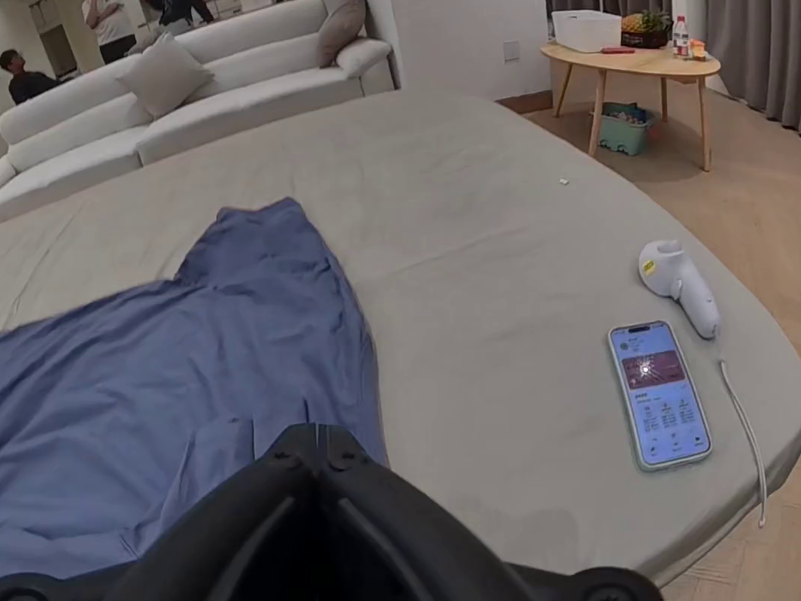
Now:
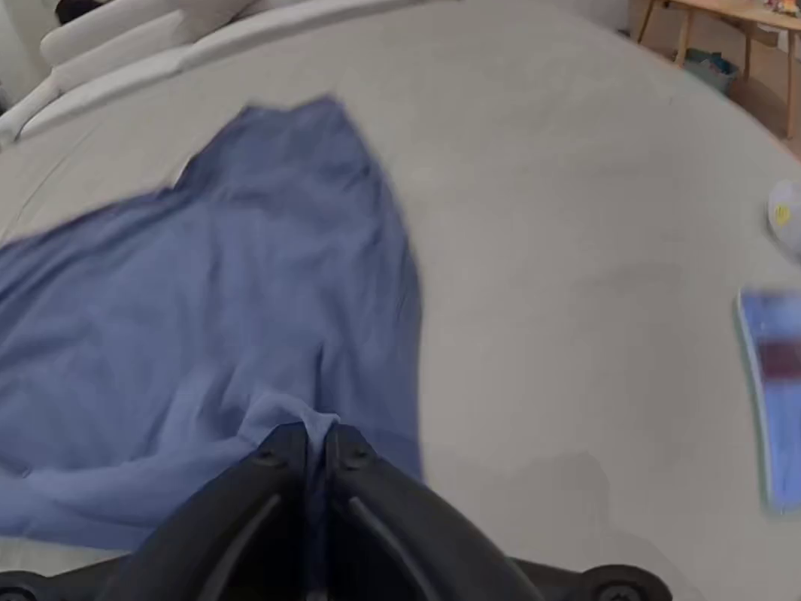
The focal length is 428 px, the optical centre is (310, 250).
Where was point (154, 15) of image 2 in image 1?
[107, 97]
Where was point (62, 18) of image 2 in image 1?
[16, 95]
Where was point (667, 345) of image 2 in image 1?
[554, 374]
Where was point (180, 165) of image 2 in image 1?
[173, 262]
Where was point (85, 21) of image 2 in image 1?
[41, 101]
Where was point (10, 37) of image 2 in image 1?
out of view
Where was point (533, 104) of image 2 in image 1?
[455, 199]
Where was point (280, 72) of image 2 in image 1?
[243, 171]
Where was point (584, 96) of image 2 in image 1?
[496, 187]
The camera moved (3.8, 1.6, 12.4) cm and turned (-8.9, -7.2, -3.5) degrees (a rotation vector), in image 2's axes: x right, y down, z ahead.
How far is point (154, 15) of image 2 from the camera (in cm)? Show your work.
In image 1: (107, 97)
Lens distortion: too large to triangulate
Depth: about 220.4 cm
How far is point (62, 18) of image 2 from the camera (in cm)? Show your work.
In image 1: (16, 95)
Lens distortion: too large to triangulate
Depth: about 311.7 cm
